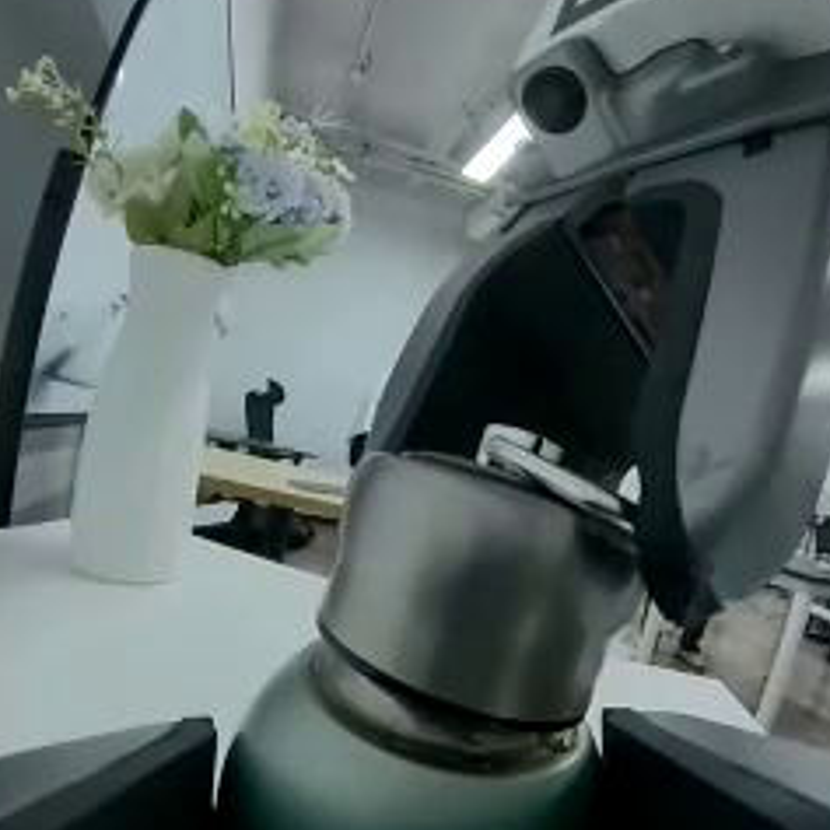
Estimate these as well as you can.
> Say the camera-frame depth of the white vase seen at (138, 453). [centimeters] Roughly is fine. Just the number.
35
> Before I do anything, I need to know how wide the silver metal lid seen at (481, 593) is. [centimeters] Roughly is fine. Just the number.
5
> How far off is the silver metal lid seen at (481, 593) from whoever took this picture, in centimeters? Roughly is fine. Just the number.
8
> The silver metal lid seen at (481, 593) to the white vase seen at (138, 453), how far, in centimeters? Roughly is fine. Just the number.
33
